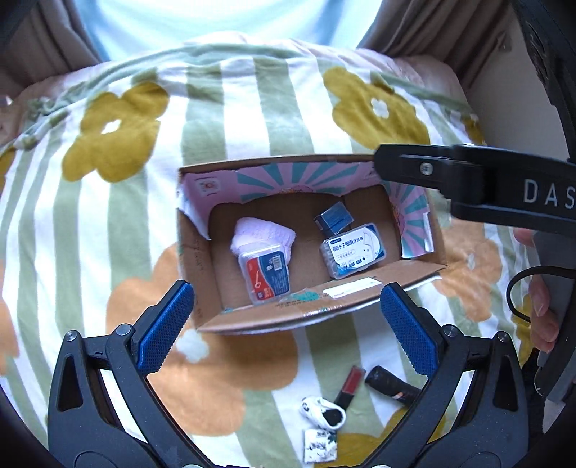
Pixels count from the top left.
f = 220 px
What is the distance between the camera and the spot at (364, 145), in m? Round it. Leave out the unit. 0.36
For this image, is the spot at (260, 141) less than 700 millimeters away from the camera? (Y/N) Y
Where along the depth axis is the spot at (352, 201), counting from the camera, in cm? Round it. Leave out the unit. 35
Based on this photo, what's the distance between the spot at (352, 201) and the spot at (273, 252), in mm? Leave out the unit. 170
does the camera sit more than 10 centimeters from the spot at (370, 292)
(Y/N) Y
